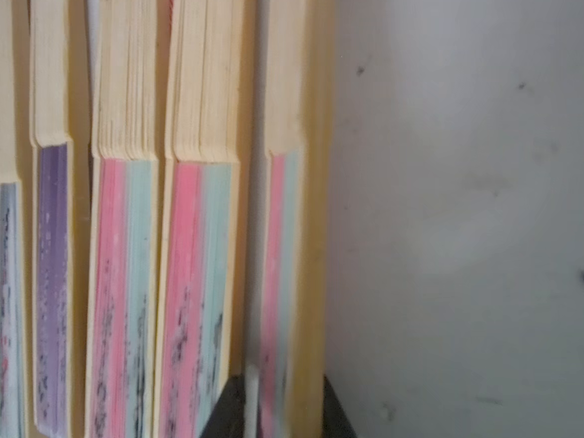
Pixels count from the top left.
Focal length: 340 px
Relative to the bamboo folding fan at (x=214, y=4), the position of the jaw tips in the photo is lower.
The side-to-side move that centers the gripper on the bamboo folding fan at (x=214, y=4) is 0.019 m to the left.
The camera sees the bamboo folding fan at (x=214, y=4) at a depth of 0.097 m.
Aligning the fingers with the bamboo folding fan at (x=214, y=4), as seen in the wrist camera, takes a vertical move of 0.092 m up.
